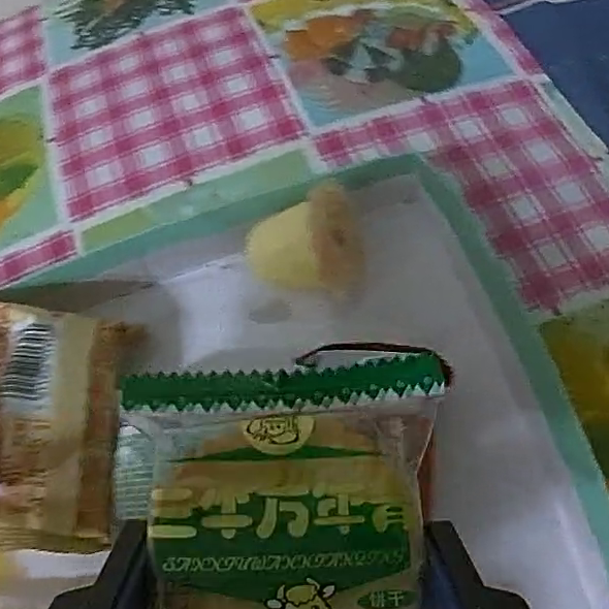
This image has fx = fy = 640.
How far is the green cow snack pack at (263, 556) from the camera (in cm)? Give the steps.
True span ≈ 4.7 cm
Edge pixels: (152, 558), (422, 554)
Span in the image = √((422 - 152)² + (558 - 554)²) = 270 px
Distance from the camera = focal length × true span / span in the image = 640 × 4.7 / 270 = 11.1 cm
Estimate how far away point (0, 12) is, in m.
0.37
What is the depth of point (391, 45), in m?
0.31
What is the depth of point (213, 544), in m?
0.11
